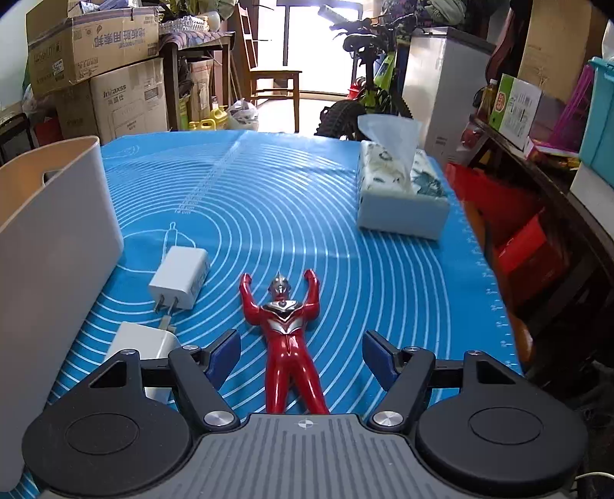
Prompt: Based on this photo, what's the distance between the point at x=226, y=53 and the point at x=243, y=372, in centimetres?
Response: I get 190.6 cm.

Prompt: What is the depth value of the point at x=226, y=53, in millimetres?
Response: That's 1365 mm.

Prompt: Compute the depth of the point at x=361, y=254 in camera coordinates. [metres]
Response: Its depth is about 0.257 m.

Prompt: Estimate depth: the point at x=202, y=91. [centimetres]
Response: Depth: 126.5 cm.

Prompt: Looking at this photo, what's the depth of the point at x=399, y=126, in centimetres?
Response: Roughly 22.9 cm from the viewpoint.

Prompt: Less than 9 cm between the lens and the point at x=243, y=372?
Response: no

